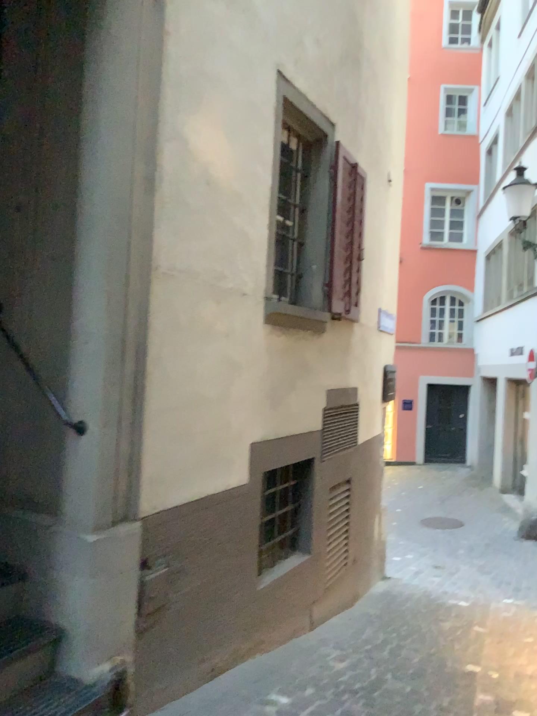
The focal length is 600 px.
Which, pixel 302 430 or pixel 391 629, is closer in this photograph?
pixel 302 430

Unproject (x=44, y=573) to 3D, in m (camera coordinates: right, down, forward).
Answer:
(-0.90, 0.90, 2.40)

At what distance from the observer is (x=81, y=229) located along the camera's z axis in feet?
7.95

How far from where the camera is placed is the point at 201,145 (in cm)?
291

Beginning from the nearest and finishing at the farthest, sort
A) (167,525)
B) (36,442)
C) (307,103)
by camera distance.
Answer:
(36,442)
(167,525)
(307,103)

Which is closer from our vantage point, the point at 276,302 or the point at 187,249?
the point at 187,249

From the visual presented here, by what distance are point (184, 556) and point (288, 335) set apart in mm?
1568

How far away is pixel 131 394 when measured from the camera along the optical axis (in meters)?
2.54

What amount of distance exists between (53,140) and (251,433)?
1.86 meters

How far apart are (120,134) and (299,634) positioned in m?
3.50

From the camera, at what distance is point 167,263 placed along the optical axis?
107 inches

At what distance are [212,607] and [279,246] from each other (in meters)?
2.19

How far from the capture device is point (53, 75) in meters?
2.62

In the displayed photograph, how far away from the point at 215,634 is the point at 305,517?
3.92 ft

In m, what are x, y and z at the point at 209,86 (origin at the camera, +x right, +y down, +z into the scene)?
(-0.29, -1.30, 2.95)

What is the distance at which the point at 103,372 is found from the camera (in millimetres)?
2375

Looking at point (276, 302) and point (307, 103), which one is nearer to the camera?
point (276, 302)

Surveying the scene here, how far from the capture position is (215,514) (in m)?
3.15

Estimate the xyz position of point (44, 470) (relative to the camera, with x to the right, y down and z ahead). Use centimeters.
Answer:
(-94, 50, 251)

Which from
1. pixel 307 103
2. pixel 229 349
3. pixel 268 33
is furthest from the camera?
pixel 307 103

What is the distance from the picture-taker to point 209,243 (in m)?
3.01

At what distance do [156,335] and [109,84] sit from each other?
3.48 feet

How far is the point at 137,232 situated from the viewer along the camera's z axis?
2.52 metres
